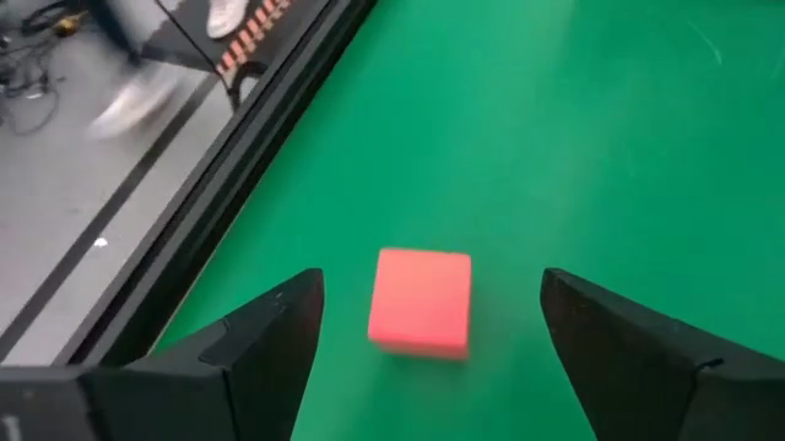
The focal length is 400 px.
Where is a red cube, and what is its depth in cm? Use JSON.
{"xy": [421, 300], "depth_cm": 11.4}
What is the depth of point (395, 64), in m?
0.204
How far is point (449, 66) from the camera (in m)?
0.197
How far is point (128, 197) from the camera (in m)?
1.338
